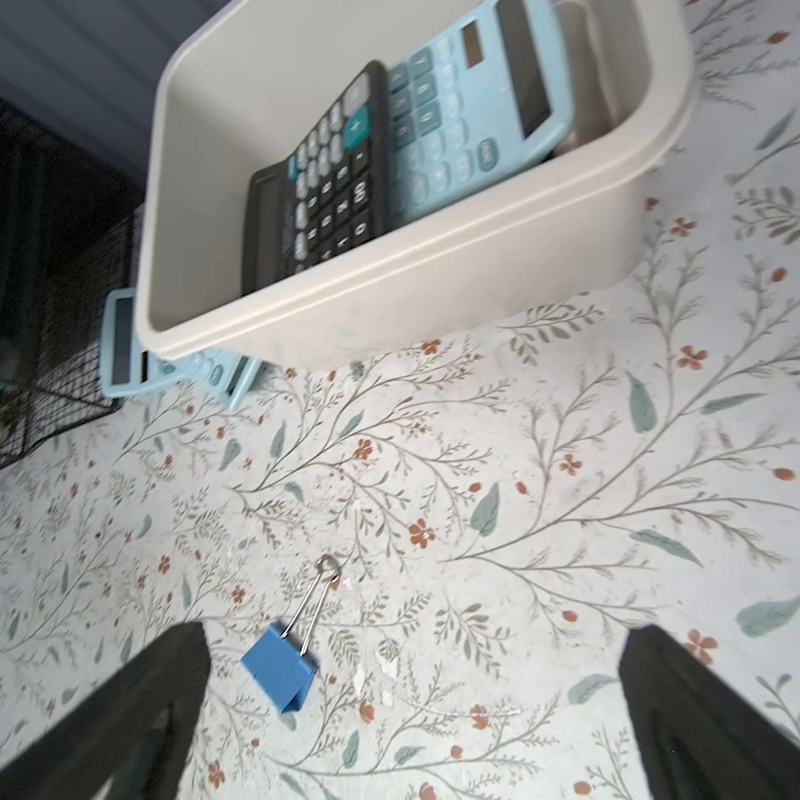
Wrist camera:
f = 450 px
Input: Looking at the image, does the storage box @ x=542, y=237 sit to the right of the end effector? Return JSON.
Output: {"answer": true}
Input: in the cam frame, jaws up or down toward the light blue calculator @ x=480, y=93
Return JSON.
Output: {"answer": "up"}
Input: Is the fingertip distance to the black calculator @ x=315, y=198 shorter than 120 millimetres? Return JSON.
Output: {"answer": false}
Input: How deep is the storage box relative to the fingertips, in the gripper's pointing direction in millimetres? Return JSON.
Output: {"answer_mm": 140}
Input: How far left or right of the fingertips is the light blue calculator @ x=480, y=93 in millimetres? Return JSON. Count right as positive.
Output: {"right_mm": 33}
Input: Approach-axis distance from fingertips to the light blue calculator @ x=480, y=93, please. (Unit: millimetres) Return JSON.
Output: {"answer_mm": 237}
